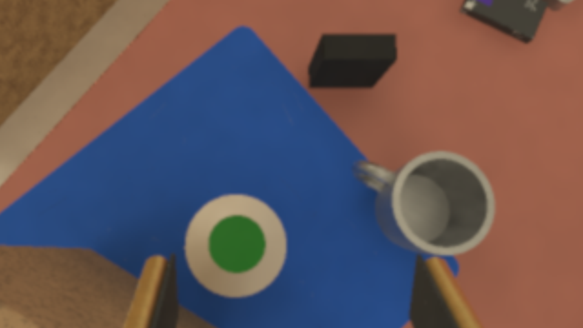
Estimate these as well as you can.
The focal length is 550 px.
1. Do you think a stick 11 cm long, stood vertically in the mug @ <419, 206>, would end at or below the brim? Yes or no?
No.
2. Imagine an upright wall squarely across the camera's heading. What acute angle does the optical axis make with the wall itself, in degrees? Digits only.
11
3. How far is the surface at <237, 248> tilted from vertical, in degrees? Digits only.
90
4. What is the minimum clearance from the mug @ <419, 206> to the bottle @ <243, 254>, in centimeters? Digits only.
7
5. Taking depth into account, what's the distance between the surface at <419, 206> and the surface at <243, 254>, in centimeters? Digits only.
20
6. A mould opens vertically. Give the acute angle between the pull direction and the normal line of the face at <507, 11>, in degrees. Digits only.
0
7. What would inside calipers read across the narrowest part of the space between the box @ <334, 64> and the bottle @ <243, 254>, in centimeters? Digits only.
11
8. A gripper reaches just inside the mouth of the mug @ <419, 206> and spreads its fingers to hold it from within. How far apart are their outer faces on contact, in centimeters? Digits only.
6
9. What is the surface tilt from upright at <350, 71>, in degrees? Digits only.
0
